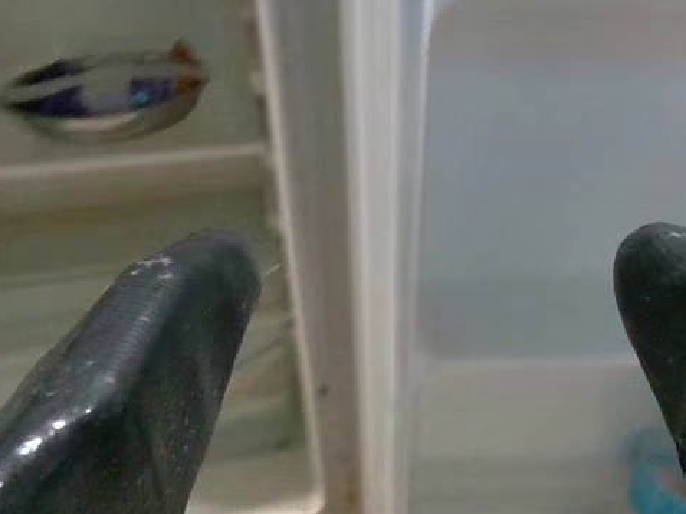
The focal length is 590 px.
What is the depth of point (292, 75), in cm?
31.6
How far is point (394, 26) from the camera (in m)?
0.217
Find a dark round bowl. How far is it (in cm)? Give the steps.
Position in the image: (102, 98)
Endpoints: (9, 112), (208, 82)
Size in the image = sqrt((208 - 9)^2 + (112 - 82)^2) = 201 px
True size: about 15.4 cm
Depth = focal length * true size / size in the image = 590 * 15.4 / 201 = 45.2 cm
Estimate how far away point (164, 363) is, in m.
0.066
